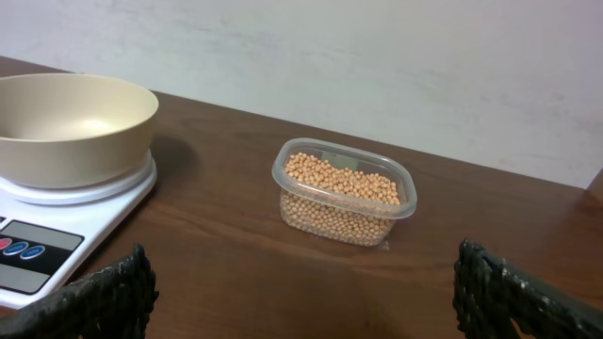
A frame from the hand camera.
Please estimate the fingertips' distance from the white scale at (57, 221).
28.1 cm
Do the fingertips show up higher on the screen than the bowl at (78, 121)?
no
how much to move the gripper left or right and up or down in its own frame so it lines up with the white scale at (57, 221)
21.8 cm left, 8.7 cm down
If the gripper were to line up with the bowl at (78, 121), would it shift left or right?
left
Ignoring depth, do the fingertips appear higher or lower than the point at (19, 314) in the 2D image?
higher
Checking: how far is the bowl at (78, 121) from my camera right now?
36.2 cm
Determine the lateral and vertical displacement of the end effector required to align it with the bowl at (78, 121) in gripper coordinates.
26.5 cm left, 2.9 cm down
